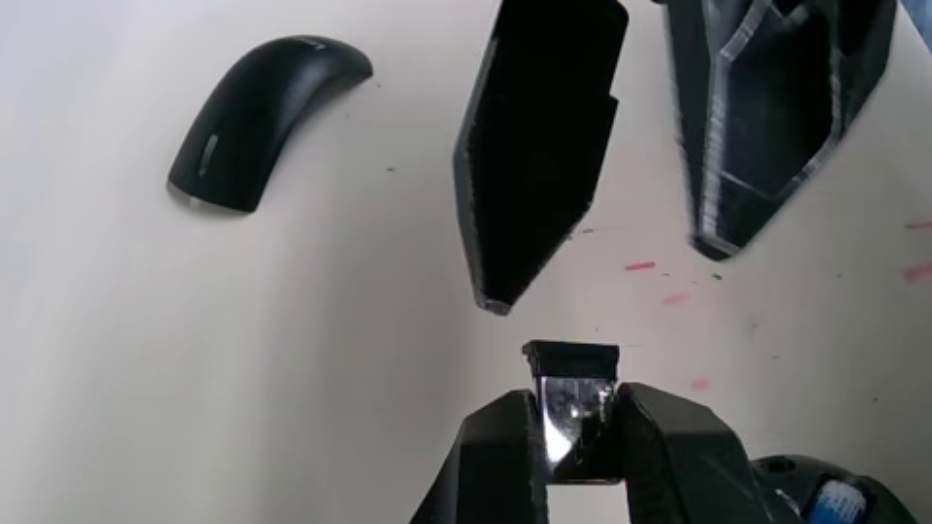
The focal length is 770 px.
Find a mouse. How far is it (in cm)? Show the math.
Pixel: (278, 84)
Opposite edges: (191, 197), (328, 39)
Span in pixels = √((328 − 191)² + (197 − 39)²) = 209 px
True span ≈ 10.3 cm
Distance = focal length × true span ÷ span in pixels = 770 × 10.3 ÷ 209 = 37.9 cm
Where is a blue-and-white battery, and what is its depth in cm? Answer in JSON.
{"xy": [839, 511], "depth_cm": 19.7}
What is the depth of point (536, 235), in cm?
15.3
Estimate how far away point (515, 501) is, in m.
0.072
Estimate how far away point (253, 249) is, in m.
0.330
